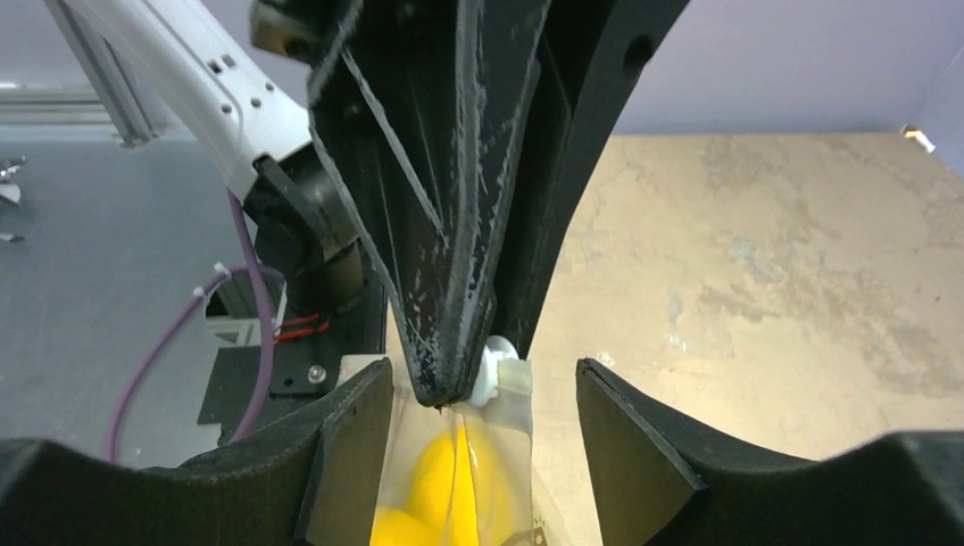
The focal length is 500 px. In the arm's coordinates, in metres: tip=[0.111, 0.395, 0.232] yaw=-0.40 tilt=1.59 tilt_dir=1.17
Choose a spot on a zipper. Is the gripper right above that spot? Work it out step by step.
Zipper: at (489, 373)
Spot straight below the gripper: (484, 366)
Error right in the picture: about 0.000 m
Error up in the picture: about -0.028 m
Picture right, in the arm's axes = (cos(yaw), sin(yaw)) = (cos(-0.40), sin(-0.40)) = (0.921, -0.389)
Picture up, in the arm's axes = (-sin(yaw), cos(yaw)) = (0.389, 0.921)
Move = error right * picture right + error up * picture up = 0.000 * (0.921, -0.389) + (-0.028) * (0.389, 0.921) = (-0.011, -0.026) m
New position = tip + move = (0.111, 0.395) + (-0.011, -0.026) = (0.100, 0.369) m
Distance to move = sqrt((-0.011)^2 + (-0.026)^2) = 0.028 m
Lined up (within 0.02 m)? 0.028 >= 0.02, so no
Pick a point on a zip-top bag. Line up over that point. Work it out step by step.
Zip-top bag: at (506, 449)
Spot straight below the gripper: (484, 366)
Error right in the picture: about 0.004 m
Error up in the picture: about -0.040 m
Picture right, in the arm's axes = (cos(yaw), sin(yaw)) = (cos(-0.40), sin(-0.40)) = (0.921, -0.389)
Picture up, in the arm's axes = (-sin(yaw), cos(yaw)) = (0.389, 0.921)
Move = error right * picture right + error up * picture up = 0.004 * (0.921, -0.389) + (-0.040) * (0.389, 0.921) = (-0.012, -0.038) m
New position = tip + move = (0.111, 0.395) + (-0.012, -0.038) = (0.099, 0.357) m
Distance to move = sqrt((-0.012)^2 + (-0.038)^2) = 0.040 m
Already lined up (within 0.02 m)? 0.040 >= 0.02, so no
